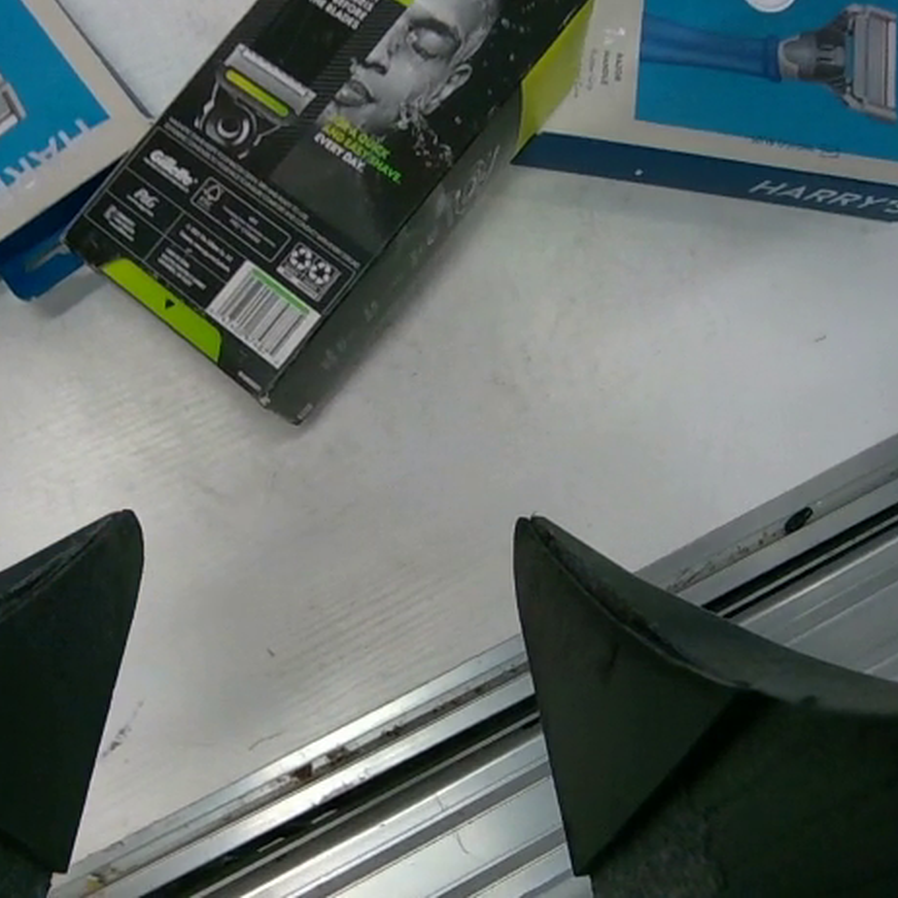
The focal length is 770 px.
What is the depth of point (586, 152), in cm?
31.7
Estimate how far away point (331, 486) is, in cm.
32.3
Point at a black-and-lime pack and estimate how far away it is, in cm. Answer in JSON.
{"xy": [278, 208], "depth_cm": 25.5}
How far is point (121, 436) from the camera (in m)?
0.315
